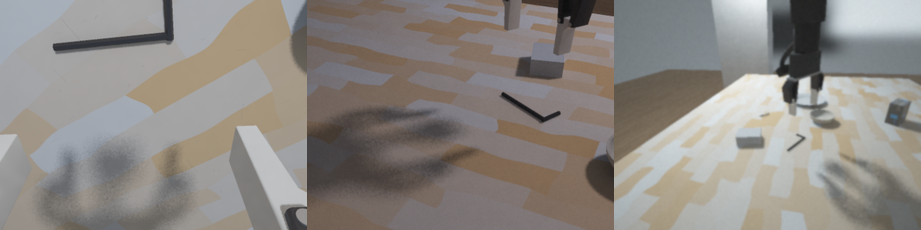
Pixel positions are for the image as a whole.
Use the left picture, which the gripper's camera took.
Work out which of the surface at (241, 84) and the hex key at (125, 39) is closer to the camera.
hex key at (125, 39)
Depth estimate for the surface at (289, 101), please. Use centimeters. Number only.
21.4
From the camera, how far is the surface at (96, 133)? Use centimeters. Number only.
22.7
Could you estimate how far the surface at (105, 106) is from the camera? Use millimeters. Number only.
211
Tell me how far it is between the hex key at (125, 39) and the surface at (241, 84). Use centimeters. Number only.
9.7
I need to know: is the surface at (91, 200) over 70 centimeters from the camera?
no
